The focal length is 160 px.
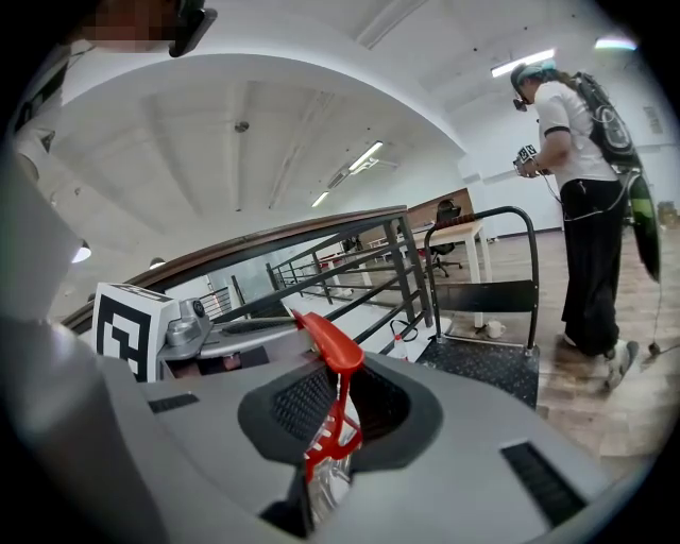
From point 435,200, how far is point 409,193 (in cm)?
81.0

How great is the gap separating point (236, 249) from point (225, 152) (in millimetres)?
3817

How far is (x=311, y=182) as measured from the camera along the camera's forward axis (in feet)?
15.983

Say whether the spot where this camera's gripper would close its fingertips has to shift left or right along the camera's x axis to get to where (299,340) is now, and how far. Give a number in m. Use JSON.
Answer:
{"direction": "left", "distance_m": 0.030}

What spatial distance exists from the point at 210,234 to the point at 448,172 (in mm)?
7578

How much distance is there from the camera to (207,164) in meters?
2.533

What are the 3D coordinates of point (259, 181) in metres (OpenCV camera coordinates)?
(-2.427, -2.666, 4.026)

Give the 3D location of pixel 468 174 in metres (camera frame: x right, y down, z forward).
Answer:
(2.857, -2.245, 2.811)

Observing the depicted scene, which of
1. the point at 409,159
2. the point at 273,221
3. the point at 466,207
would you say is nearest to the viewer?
the point at 466,207

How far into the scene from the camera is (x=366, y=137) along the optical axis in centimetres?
327.3

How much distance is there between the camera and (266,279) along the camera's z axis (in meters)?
6.351

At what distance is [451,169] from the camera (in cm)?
318.8

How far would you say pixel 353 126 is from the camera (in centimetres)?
283.6

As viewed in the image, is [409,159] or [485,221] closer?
[485,221]

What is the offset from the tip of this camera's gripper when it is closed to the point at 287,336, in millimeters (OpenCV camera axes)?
(-39, -1, 17)

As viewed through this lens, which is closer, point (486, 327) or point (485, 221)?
point (486, 327)

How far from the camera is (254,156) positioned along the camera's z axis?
299.8cm

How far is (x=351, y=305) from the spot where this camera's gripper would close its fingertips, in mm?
635

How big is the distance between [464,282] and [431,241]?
3.889 ft

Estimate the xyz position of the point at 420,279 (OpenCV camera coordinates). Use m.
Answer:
(0.530, 0.050, 1.050)

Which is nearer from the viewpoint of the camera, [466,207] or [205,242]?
[466,207]

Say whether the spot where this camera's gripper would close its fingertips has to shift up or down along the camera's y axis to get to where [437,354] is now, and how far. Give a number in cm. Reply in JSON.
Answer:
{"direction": "down", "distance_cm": 38.7}

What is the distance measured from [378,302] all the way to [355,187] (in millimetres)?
5537

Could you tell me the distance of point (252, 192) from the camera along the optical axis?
14.583ft

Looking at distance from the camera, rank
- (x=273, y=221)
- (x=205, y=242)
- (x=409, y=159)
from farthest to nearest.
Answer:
(x=273, y=221)
(x=205, y=242)
(x=409, y=159)

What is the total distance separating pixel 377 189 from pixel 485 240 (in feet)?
15.047

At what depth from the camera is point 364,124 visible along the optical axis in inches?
110.61
